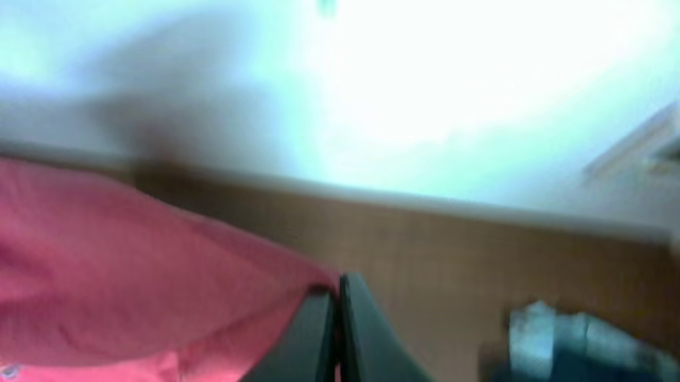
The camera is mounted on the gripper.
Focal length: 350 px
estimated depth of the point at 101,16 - 33.3 cm
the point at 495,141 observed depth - 42.8 cm
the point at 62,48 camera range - 37.7 cm
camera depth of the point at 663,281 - 52.6 cm
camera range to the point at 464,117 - 39.7 cm
